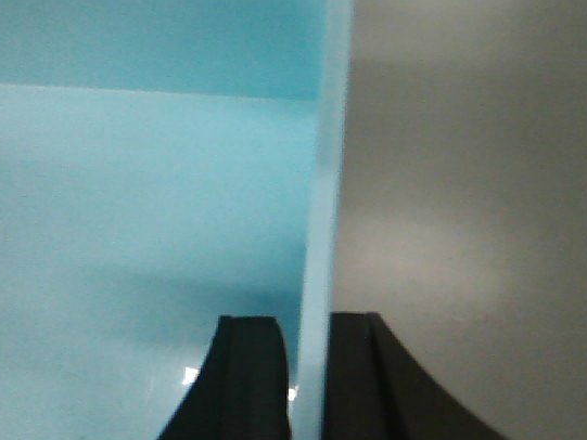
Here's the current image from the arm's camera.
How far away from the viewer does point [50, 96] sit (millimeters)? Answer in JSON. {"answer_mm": 210}
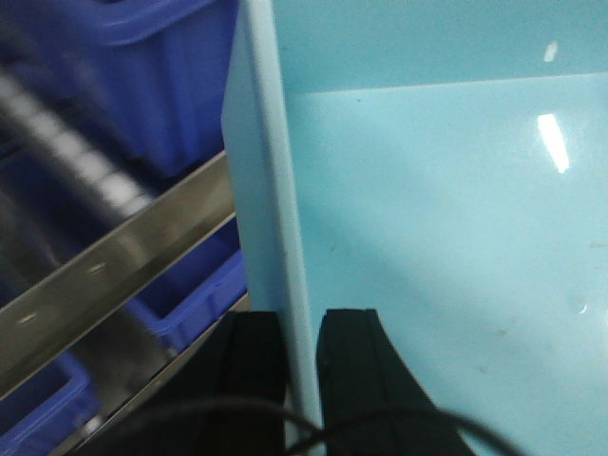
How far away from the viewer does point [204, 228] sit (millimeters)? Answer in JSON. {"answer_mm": 459}
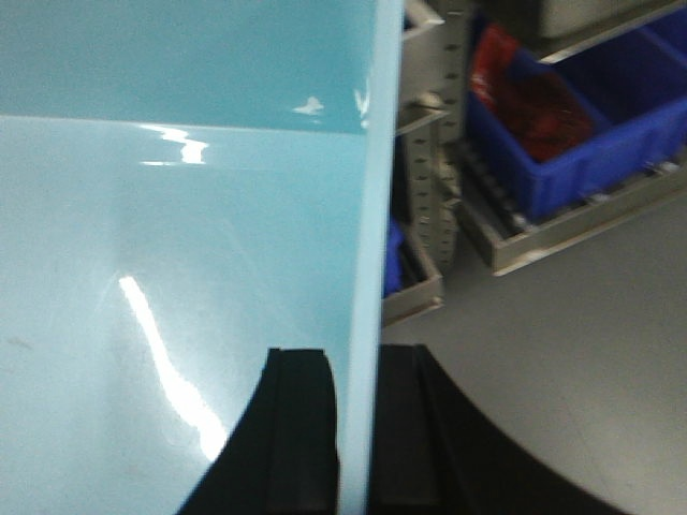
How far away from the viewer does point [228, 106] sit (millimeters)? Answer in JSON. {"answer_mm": 217}
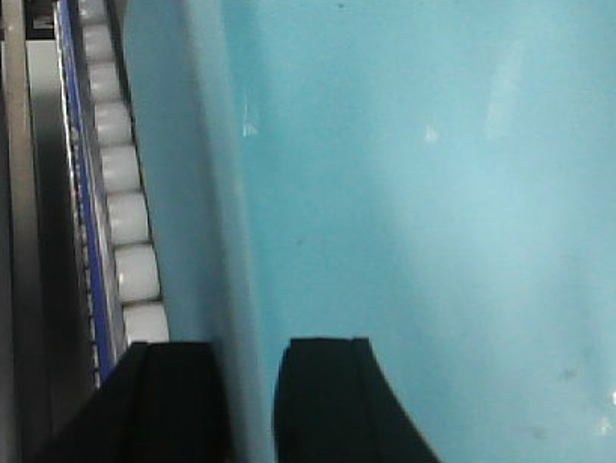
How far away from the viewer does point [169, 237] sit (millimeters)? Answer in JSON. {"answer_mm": 174}
